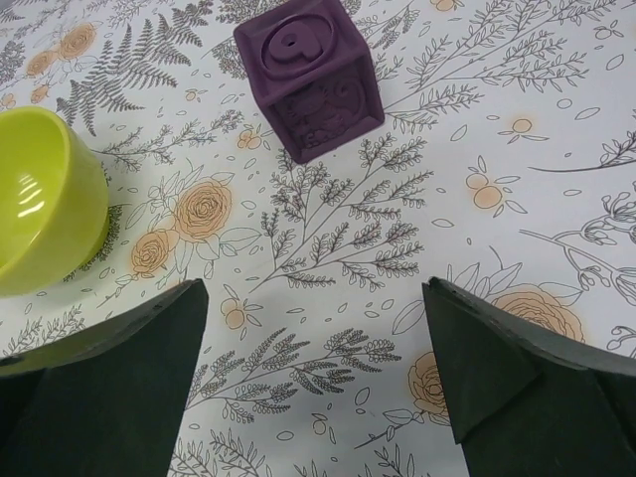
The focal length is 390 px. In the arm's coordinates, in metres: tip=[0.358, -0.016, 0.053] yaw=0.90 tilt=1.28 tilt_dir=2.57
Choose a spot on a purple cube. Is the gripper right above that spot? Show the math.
Purple cube: pixel (305, 54)
Where the gripper would land: (342, 309)
Gap right in the picture ~ 0.000 m
Gap up in the picture ~ 0.106 m
Picture right, in the arm's axes = (cos(yaw), sin(yaw)) = (cos(0.90), sin(0.90)) = (0.622, 0.783)
Picture up, in the arm's axes = (-sin(yaw), cos(yaw)) = (-0.783, 0.622)
Move = gap right * picture right + gap up * picture up = 0.000 * (0.622, 0.783) + 0.106 * (-0.783, 0.622) = (-0.083, 0.066) m
Goal = tip + move = (0.358, -0.016) + (-0.083, 0.066) = (0.275, 0.050) m
Distance to move = sqrt((-0.083)**2 + 0.066**2) = 0.106 m
Lined up (within 0.02 m)? 0.106 >= 0.02, so no
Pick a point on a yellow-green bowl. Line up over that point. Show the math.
Yellow-green bowl: pixel (54, 250)
Where the gripper would land: (342, 309)
Gap right in the picture ~ -0.135 m
Gap up in the picture ~ 0.028 m
Picture right, in the arm's axes = (cos(yaw), sin(yaw)) = (cos(0.90), sin(0.90)) = (0.622, 0.783)
Picture up, in the arm's axes = (-sin(yaw), cos(yaw)) = (-0.783, 0.622)
Move = gap right * picture right + gap up * picture up = -0.135 * (0.622, 0.783) + 0.028 * (-0.783, 0.622) = (-0.106, -0.088) m
Goal = tip + move = (0.358, -0.016) + (-0.106, -0.088) = (0.252, -0.104) m
Distance to move = sqrt((-0.106)**2 + (-0.088)**2) = 0.138 m
Lined up before the move (within 0.02 m)? 0.138 >= 0.02, so no
